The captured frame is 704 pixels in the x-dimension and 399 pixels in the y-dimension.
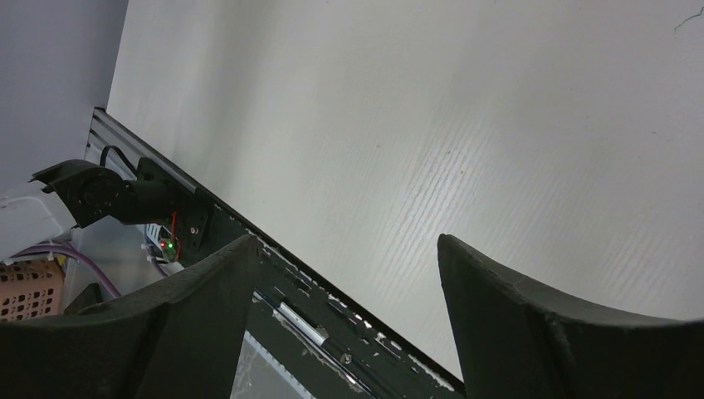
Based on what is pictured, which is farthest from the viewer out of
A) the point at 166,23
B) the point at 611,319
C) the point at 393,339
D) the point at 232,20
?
the point at 166,23

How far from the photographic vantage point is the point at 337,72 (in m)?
0.375

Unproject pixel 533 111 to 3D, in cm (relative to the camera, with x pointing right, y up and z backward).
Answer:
(14.1, 6.9, -27.5)

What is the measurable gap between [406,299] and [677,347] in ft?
0.988

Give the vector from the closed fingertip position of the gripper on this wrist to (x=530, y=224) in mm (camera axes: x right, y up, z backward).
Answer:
(142, -1, -128)

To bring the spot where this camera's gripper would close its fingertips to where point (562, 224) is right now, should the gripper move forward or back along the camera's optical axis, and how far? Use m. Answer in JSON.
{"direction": "forward", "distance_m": 0.116}

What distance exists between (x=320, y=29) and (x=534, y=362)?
390 mm

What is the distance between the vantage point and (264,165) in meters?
0.436

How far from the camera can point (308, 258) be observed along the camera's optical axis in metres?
0.399

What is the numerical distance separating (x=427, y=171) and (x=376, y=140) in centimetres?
6.2

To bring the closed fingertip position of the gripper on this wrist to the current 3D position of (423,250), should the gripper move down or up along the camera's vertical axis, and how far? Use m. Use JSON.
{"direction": "down", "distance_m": 0.028}

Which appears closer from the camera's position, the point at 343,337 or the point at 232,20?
the point at 343,337

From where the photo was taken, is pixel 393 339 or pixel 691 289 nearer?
pixel 691 289

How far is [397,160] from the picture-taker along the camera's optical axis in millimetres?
339

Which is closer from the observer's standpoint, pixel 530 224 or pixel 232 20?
pixel 530 224

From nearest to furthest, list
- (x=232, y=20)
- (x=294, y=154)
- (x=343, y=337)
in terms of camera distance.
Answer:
(x=343, y=337) < (x=294, y=154) < (x=232, y=20)

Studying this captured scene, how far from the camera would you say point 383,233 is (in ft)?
1.142

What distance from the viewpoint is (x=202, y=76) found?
501 millimetres

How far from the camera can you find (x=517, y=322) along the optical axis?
0.078 metres

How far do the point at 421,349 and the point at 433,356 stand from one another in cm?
1.2

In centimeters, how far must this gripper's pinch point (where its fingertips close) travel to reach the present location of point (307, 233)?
25.5

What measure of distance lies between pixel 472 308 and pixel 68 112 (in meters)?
0.811

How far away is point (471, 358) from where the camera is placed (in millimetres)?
107

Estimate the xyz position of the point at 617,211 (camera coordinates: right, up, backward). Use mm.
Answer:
(186, -7, -247)

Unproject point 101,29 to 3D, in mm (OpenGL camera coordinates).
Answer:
(-447, 308, -639)

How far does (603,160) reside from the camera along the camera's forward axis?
0.252m

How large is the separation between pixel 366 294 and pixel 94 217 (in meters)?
0.338
